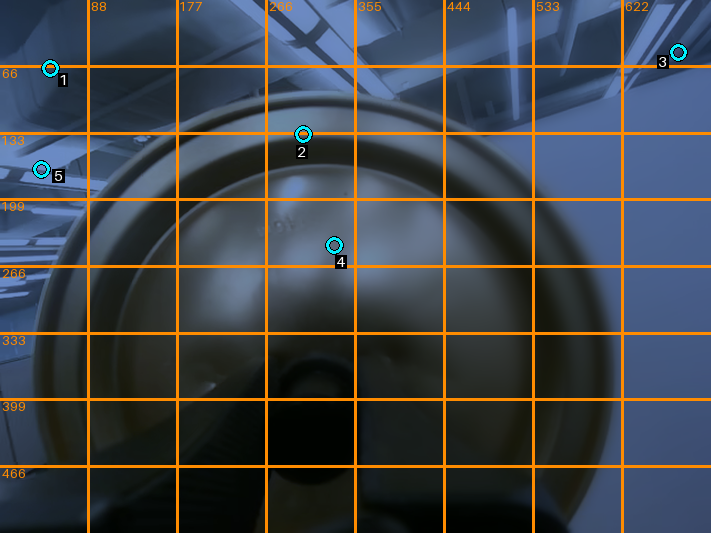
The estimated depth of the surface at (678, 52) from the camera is 4.2 metres.
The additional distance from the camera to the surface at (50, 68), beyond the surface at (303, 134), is 3.1 metres.
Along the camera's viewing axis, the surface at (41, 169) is 4.3 metres out.
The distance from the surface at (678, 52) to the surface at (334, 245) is 5.6 metres.
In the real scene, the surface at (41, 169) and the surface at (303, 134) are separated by 5.4 metres, point to point.
